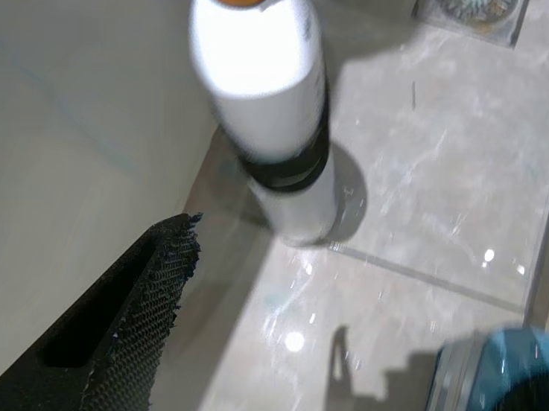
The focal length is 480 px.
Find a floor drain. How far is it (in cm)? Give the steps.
Position in the image: (480, 15)
Opposite edges: (421, 20), (521, 20)
Apparent span = 521 − 421 = 100 px
Real span ≈ 8.6 cm
Depth = focal length × real span ÷ apparent span = 480 × 8.6 ÷ 100 = 41.3 cm
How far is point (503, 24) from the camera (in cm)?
41.0
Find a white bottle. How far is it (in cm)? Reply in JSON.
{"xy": [255, 30], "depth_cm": 17.5}
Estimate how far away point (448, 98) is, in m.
0.404
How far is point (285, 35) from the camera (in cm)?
18.5
